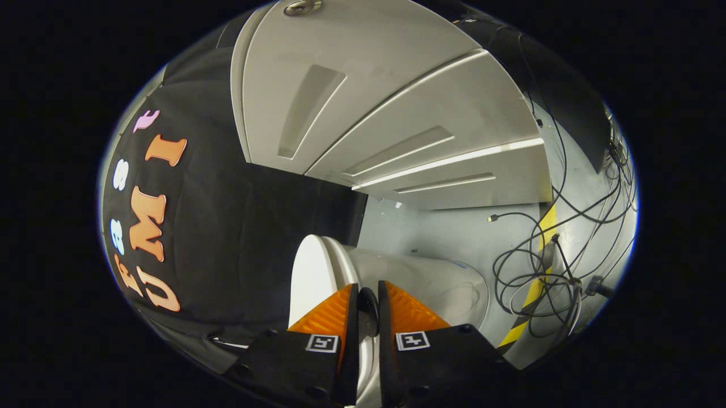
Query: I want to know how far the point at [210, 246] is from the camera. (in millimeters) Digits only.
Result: 585
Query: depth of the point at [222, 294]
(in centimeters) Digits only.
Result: 62.6
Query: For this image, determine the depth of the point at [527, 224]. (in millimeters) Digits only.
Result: 263
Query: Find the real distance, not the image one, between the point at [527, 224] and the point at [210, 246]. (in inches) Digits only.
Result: 41.8
